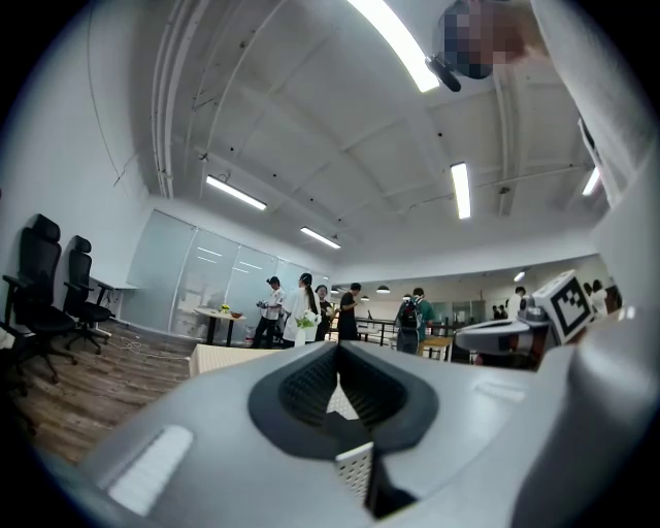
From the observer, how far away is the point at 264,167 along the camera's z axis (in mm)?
2757

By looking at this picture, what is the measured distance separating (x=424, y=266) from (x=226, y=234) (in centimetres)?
478.1

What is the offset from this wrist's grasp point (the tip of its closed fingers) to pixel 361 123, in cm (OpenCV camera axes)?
(42.3, -213.5, 171.9)

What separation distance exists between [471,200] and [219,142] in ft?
17.114

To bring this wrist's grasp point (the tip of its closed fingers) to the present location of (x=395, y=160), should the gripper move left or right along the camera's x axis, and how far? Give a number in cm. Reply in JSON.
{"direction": "right", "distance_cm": 110.9}

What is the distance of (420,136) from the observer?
1781 mm

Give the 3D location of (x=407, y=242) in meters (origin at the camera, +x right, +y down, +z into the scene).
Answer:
(2.040, -0.551, 3.952)

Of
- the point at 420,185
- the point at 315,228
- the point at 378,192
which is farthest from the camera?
the point at 315,228

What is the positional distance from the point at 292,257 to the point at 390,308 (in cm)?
478.7

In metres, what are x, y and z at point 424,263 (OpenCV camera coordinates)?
(2.287, 0.008, 3.548)

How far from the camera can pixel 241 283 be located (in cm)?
327.8

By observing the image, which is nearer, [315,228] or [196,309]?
[196,309]

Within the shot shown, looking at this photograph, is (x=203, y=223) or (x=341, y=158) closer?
(x=341, y=158)

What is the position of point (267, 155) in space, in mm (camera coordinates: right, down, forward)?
(-1222, -2043, 2469)

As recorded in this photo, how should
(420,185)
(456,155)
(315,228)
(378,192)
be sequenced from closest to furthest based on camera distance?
(456,155) → (420,185) → (378,192) → (315,228)

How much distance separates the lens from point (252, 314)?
3.342 meters

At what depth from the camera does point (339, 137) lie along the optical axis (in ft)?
6.925

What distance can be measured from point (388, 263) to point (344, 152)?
2.982 m

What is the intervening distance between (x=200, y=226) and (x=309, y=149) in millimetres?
2763

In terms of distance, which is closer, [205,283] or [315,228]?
[205,283]

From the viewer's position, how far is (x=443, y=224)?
11.112 ft

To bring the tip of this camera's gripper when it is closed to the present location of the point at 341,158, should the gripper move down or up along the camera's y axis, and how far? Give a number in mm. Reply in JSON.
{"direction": "up", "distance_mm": 1886}

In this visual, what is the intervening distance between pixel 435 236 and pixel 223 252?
5.079 metres

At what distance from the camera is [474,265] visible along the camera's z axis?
9.003 ft

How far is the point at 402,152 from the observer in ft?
7.123

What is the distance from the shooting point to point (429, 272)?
134.31 inches

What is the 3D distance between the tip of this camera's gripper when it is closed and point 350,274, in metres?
4.853
